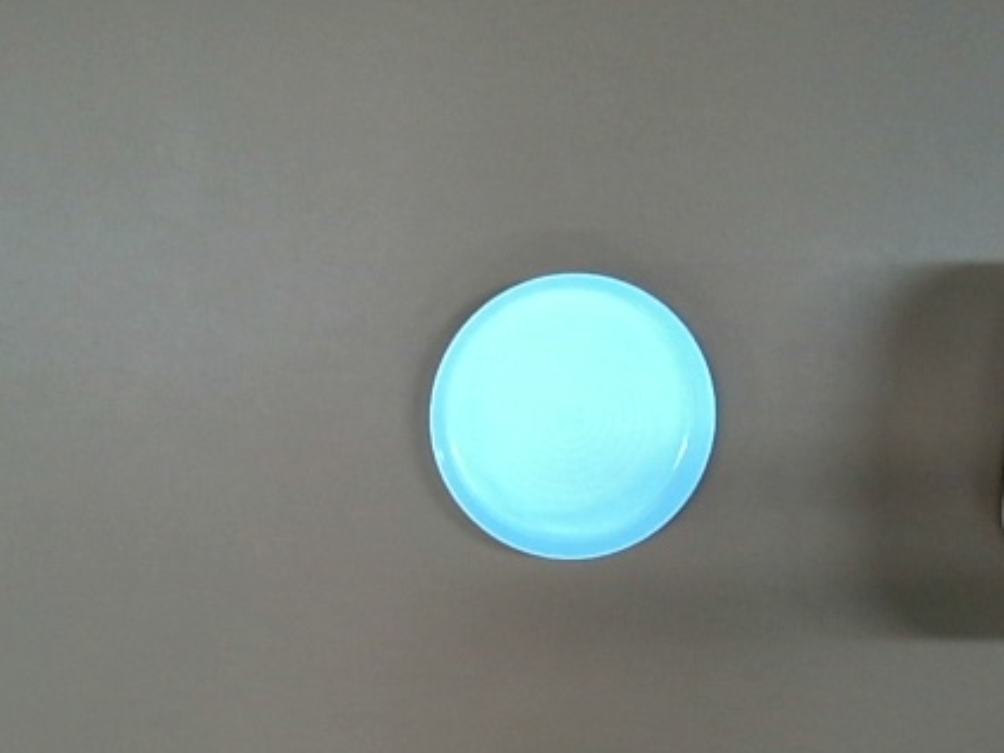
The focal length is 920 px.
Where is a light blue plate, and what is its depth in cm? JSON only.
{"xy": [572, 409], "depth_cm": 60.6}
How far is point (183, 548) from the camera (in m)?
0.620
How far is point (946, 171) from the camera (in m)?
0.598
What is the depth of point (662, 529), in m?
0.626
